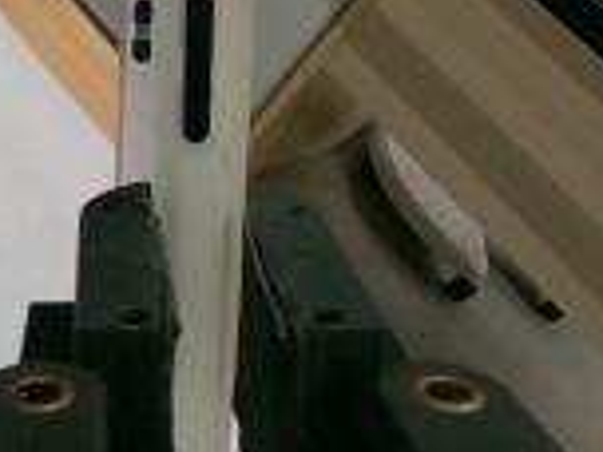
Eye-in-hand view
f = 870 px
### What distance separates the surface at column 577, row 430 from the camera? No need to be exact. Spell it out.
One hundred eighty-four centimetres.

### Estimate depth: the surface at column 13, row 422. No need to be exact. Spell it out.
Six centimetres.

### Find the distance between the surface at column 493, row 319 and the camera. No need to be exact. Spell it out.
One hundred ninety-three centimetres.

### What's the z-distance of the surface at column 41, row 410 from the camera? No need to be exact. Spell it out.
Seven centimetres.

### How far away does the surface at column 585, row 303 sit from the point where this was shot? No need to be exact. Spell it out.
One hundred thirty-eight centimetres.

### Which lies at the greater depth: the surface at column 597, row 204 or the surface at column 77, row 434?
The surface at column 597, row 204.

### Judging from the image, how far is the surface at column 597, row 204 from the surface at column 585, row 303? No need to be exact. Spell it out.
Fifteen centimetres.

